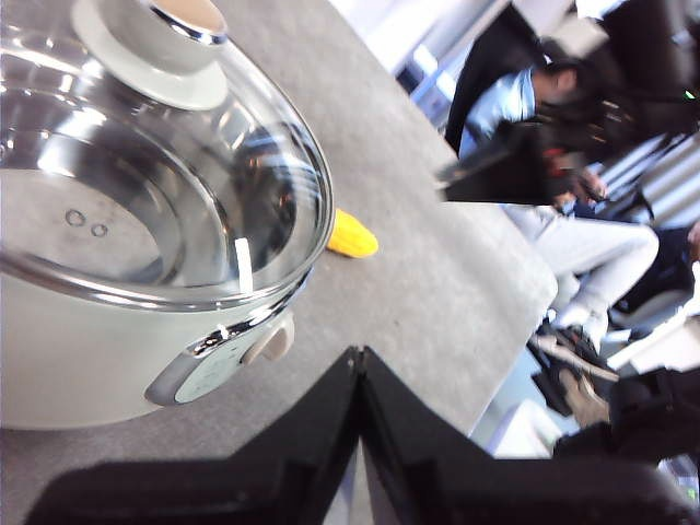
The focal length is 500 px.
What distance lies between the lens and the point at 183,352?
0.721ft

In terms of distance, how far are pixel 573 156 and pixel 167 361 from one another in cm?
29.5

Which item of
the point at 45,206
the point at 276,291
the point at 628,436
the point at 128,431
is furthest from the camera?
the point at 628,436

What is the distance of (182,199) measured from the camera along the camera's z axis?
1.180 ft

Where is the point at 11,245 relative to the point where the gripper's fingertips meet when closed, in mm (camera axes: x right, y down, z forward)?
(-115, -33, 33)

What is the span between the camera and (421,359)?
1.681 ft

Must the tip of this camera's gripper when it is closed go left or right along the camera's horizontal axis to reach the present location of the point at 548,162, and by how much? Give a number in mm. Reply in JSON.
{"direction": "right", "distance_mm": 134}

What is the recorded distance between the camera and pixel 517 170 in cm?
35.6

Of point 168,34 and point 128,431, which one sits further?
point 128,431

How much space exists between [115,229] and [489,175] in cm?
26.7

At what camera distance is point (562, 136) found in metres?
0.349

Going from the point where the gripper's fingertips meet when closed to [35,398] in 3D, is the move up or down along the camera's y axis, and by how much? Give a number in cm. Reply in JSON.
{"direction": "down", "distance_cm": 3.1}

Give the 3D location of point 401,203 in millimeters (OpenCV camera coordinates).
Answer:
(61, -83, 692)

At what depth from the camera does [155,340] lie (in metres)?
0.205

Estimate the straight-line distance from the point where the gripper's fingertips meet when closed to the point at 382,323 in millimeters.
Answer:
374

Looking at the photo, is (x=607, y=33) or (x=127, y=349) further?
(x=607, y=33)

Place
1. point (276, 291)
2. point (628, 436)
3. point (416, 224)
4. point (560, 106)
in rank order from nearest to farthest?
1. point (276, 291)
2. point (560, 106)
3. point (628, 436)
4. point (416, 224)

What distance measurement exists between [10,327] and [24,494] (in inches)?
4.53

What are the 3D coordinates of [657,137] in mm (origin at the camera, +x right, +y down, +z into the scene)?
(203, -85, 338)

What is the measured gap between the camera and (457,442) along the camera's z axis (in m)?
0.083

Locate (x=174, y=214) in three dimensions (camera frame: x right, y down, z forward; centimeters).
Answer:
(-13.2, -3.5, 35.8)

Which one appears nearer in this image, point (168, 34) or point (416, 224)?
point (168, 34)

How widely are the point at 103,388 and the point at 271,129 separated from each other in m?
0.191

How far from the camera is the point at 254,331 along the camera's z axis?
24.3 centimetres

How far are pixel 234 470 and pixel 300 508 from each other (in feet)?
0.045

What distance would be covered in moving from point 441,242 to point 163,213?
430 millimetres

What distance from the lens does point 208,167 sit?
356 mm
